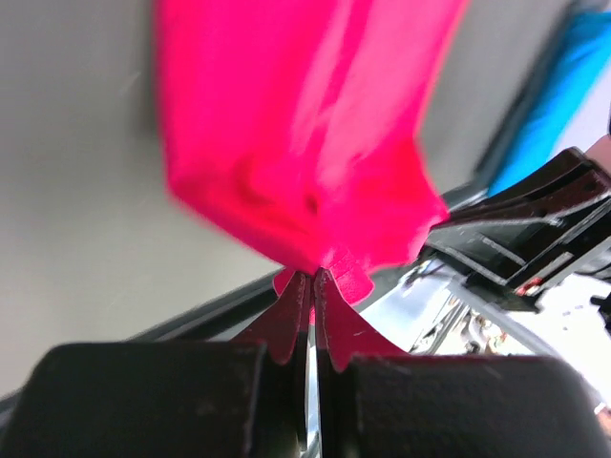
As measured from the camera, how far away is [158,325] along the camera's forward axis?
219 millimetres

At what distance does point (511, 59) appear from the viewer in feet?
1.236

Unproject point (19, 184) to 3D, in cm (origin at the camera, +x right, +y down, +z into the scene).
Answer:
(-9.7, -1.5, 12.3)

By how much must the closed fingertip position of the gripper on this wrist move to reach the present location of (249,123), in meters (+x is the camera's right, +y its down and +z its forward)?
(-0.029, -0.068, 0.022)

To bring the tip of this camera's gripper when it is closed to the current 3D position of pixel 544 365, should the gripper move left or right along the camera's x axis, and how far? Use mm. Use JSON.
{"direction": "right", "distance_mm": 20}

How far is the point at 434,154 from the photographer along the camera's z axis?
0.374 m

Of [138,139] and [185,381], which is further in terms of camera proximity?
[138,139]

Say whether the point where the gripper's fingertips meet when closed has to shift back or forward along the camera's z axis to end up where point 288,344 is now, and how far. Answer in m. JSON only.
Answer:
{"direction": "back", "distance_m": 0.073}

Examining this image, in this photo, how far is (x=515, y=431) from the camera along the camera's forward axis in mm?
29

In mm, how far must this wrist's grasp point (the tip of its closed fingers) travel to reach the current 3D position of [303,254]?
11

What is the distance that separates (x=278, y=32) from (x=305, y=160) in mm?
72

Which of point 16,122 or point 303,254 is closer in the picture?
point 16,122

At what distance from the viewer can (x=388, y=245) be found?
25.6 centimetres

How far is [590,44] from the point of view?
0.406m

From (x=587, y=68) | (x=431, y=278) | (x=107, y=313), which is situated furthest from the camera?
(x=431, y=278)

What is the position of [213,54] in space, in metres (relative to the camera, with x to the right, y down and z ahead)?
(-0.037, -0.067, 0.142)

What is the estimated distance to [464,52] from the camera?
0.294 metres

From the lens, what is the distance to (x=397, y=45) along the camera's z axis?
8.69 inches

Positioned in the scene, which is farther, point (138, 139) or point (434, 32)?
point (434, 32)

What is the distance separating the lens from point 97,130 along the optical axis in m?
0.131

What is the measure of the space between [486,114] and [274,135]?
327 millimetres

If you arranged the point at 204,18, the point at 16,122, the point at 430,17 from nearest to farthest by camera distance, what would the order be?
the point at 16,122, the point at 204,18, the point at 430,17

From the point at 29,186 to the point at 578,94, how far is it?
0.593 meters

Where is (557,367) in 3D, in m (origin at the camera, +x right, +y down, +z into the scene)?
(0.022, 0.012, 0.033)

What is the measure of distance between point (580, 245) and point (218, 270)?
25.5 centimetres

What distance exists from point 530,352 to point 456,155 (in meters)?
0.487

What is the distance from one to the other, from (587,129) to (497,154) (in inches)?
11.07
